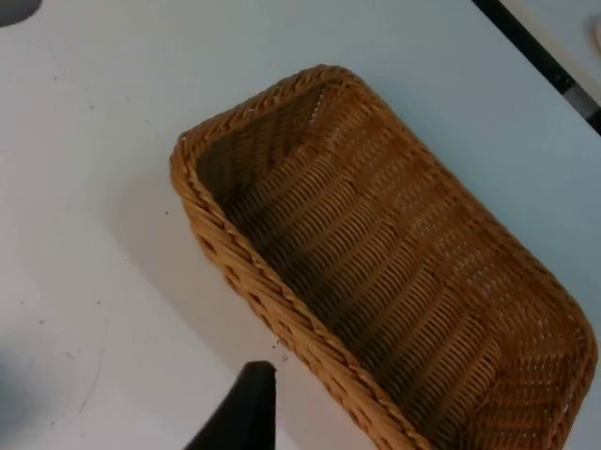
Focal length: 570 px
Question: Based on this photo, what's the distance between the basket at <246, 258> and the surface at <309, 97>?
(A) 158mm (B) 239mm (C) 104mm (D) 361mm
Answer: A

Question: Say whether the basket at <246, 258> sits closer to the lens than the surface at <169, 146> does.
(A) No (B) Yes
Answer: B

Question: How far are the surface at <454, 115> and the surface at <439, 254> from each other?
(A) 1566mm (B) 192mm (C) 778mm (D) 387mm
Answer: B

